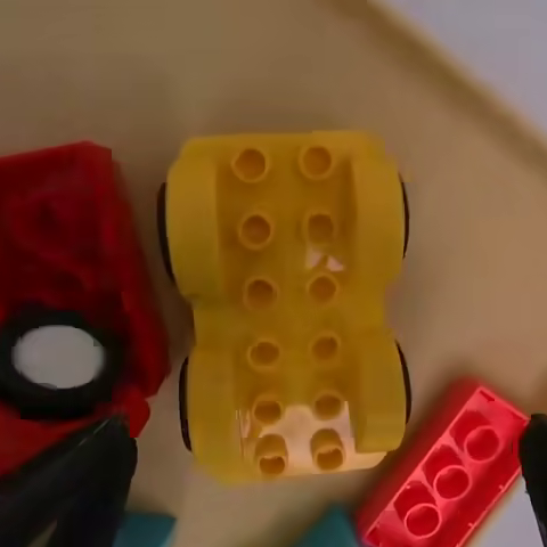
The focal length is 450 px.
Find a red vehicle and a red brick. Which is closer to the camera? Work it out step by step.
Red vehicle: at (50, 295), depth ≈ 11.0 cm
Red brick: at (445, 467), depth ≈ 14.4 cm
Comparison: 11.0 < 14.4
Answer: red vehicle
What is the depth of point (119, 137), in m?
0.126
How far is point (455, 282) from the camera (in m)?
0.145
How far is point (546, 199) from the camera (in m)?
0.144
